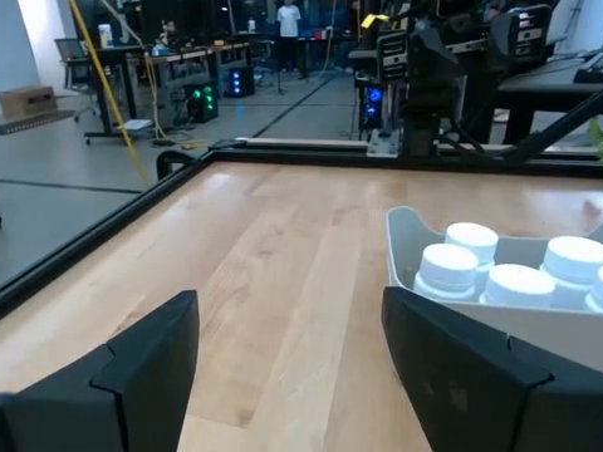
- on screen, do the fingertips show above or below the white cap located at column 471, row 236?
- Below
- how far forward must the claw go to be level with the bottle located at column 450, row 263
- 157 mm
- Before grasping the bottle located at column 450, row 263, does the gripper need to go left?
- No
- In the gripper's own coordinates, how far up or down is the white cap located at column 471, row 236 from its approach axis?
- 53 mm down
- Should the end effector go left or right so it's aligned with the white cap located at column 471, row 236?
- Right
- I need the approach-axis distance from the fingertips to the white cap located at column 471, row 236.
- 188 mm
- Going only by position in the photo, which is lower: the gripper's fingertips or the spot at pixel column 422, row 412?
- The spot at pixel column 422, row 412
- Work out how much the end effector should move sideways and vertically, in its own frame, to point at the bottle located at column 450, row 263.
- 126 mm right; 61 mm down
